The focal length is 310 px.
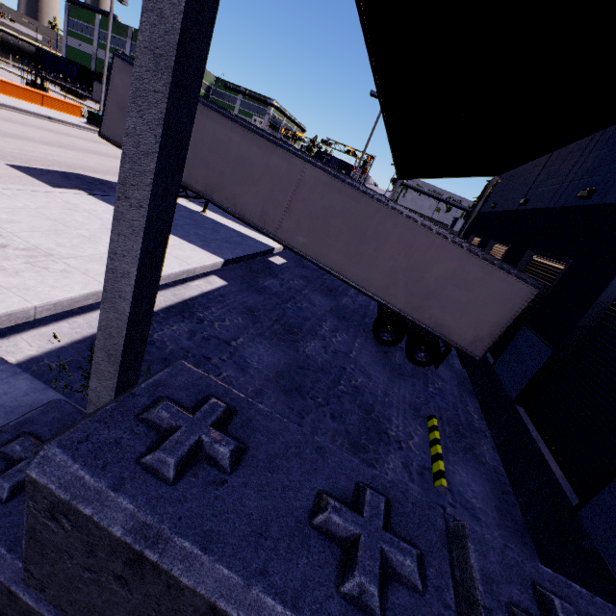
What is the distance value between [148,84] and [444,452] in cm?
774

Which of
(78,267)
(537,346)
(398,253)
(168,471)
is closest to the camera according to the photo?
(168,471)

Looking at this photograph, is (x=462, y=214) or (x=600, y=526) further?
(x=462, y=214)

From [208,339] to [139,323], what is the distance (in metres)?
4.24

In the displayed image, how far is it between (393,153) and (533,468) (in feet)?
40.3

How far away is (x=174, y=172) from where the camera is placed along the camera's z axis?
78.7 inches

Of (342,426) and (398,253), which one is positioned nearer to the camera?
(342,426)

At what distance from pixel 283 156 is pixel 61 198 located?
645 centimetres

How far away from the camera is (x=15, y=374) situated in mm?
3721

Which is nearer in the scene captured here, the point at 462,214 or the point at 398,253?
the point at 398,253

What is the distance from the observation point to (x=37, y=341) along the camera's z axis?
4.64 meters

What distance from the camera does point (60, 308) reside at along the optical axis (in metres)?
4.94

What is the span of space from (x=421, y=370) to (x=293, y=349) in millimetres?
4820

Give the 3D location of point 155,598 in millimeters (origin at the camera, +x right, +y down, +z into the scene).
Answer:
(-611, 1162, 1233)

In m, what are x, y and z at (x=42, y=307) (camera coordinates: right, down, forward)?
(-4.02, -0.01, 4.66)

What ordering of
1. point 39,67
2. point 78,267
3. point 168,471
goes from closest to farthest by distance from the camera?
point 168,471 < point 78,267 < point 39,67

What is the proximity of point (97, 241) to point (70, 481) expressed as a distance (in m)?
7.47

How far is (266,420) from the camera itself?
74.5 inches

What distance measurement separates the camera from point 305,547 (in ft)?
4.38

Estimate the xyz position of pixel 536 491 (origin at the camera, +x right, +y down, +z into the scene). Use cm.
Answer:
(413, 331, 557)

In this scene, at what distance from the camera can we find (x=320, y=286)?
12867 mm

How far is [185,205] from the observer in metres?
13.5

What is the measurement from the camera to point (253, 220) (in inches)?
409
